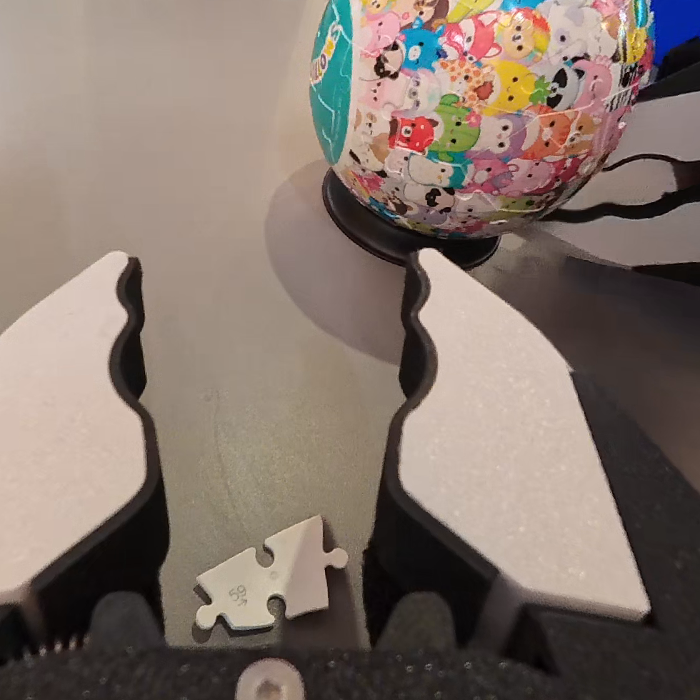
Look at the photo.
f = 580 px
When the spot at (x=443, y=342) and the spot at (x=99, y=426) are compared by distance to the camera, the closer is the spot at (x=99, y=426).
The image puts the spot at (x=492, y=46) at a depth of 17 centimeters.
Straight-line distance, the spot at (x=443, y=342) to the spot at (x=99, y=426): 6 centimeters.
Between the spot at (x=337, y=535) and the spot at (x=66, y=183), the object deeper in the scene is the spot at (x=66, y=183).
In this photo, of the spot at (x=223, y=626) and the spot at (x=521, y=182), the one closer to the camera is the spot at (x=223, y=626).
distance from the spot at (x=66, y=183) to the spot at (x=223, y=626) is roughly 19 centimeters
